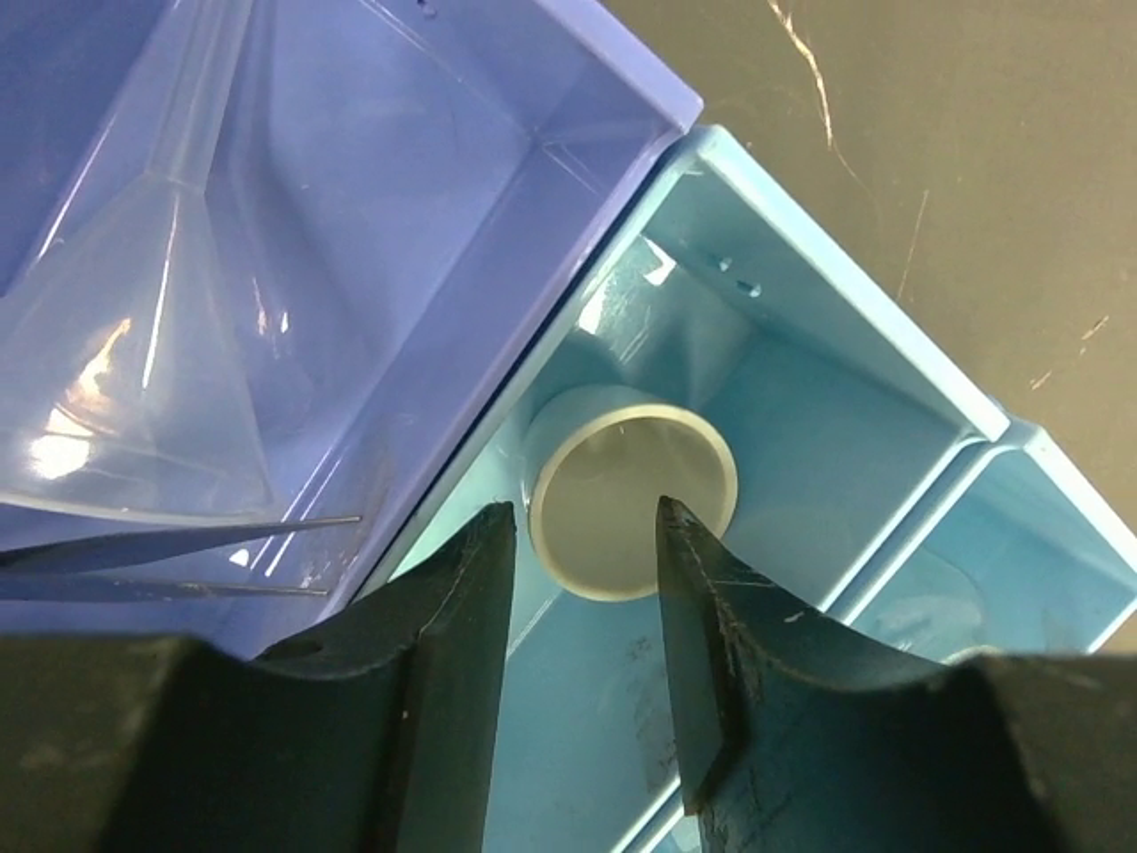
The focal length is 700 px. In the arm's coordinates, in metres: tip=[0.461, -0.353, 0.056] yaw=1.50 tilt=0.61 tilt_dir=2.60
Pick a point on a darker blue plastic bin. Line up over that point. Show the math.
Darker blue plastic bin: at (429, 160)
Where the gripper would land: (582, 517)
Gap right in the picture ≈ -0.024 m
Gap up in the picture ≈ 0.072 m
Picture right, in the arm's axes = (cos(yaw), sin(yaw)) = (cos(1.50), sin(1.50)) = (0.071, 0.997)
Picture up, in the arm's axes = (-sin(yaw), cos(yaw)) = (-0.997, 0.071)
Move = gap right · picture right + gap up · picture up = -0.024 · (0.071, 0.997) + 0.072 · (-0.997, 0.071) = (-0.073, -0.019) m
Target = tip + move = (0.461, -0.353) + (-0.073, -0.019) = (0.388, -0.372) m
Distance to move = √((-0.073)² + (-0.019)²) = 0.075 m
Already lined up (within 0.02 m)? 0.075 ≥ 0.02, so no
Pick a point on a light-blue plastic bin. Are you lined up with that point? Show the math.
Light-blue plastic bin: at (755, 338)
Where the gripper would land: (582, 517)
Gap right in the picture ≈ 0.054 m
Gap up in the picture ≈ 0.030 m
Picture right, in the arm's axes = (cos(yaw), sin(yaw)) = (cos(1.50), sin(1.50)) = (0.071, 0.997)
Picture up, in the arm's axes = (-sin(yaw), cos(yaw)) = (-0.997, 0.071)
Move = gap right · picture right + gap up · picture up = 0.054 · (0.071, 0.997) + 0.030 · (-0.997, 0.071) = (-0.026, 0.056) m
Target = tip + move = (0.461, -0.353) + (-0.026, 0.056) = (0.435, -0.297) m
Distance to move = √((-0.026)² + 0.056²) = 0.062 m
Lined up (within 0.02 m)? 0.062 ≥ 0.02, so no
